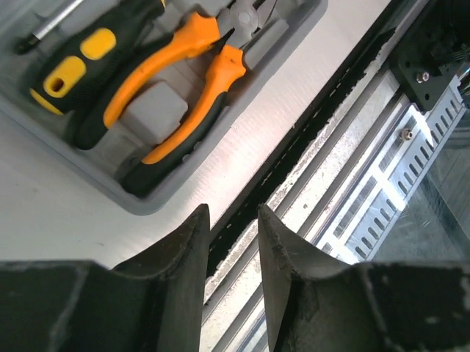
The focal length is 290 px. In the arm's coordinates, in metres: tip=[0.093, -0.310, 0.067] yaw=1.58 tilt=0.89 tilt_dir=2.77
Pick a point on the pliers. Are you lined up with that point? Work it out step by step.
Pliers: pixel (236, 25)
Going straight down, the gripper lands at: (201, 198)
Error right in the image ≈ 0.017 m
Error up in the image ≈ 0.110 m
Image right, in the arm's axes = (cos(yaw), sin(yaw)) = (cos(1.58), sin(1.58)) = (-0.009, 1.000)
Image up, in the arm's axes = (-sin(yaw), cos(yaw)) = (-1.000, -0.009)
Move = error right × image right + error up × image up = 0.017 × (-0.009, 1.000) + 0.110 × (-1.000, -0.009) = (-0.110, 0.016) m
New position = tip + move = (0.093, -0.310) + (-0.110, 0.016) = (-0.017, -0.294) m
Length of the move = √((-0.110)² + 0.016²) = 0.111 m
Lined up (within 0.02 m)? 0.111 ≥ 0.02, so no
